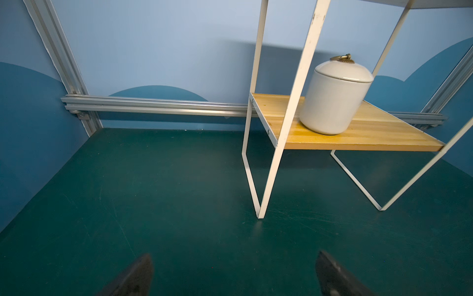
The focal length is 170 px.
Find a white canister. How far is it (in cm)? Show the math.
Position in the image: (340, 82)
Edge pixels: (310, 81), (358, 106)
Span in pixels = sqrt((358 - 310)^2 + (106 - 81)^2) = 54 px
True span: about 7.1 cm
Depth = focal length * true span / span in pixels = 170 * 7.1 / 54 = 22.4 cm
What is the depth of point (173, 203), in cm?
32.2
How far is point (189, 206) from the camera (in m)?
0.322
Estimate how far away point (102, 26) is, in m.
0.385
